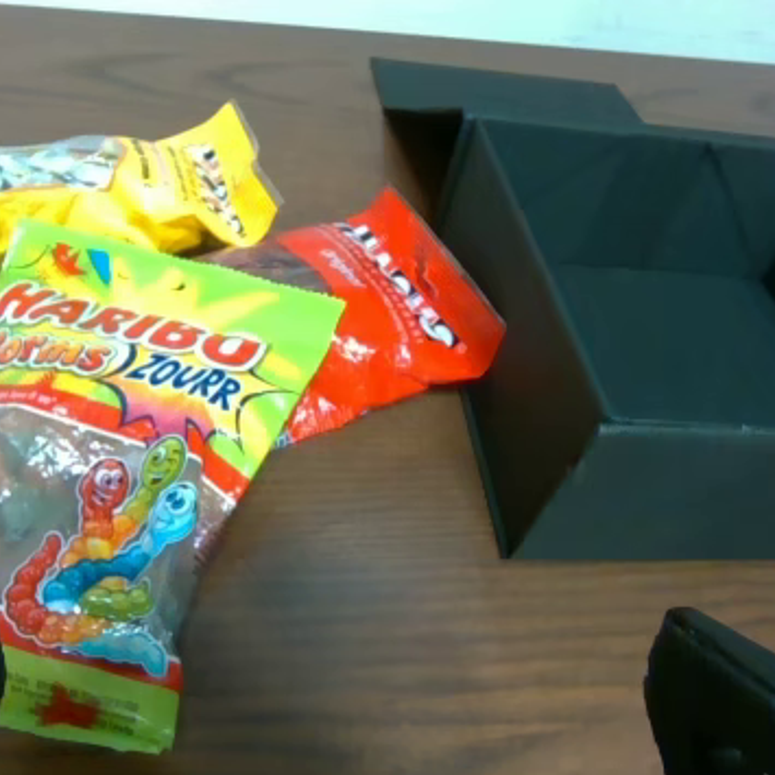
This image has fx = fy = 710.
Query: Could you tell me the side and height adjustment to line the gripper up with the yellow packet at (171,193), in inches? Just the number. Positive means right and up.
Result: -2.6, 0.5
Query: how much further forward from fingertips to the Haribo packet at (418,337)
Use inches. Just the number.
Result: 7.7
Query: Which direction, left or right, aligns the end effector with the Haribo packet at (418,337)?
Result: right
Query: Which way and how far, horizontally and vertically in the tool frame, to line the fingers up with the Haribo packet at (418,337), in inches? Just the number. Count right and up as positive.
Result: 1.6, -1.3
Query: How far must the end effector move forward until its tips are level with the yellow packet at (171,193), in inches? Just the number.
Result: 9.8
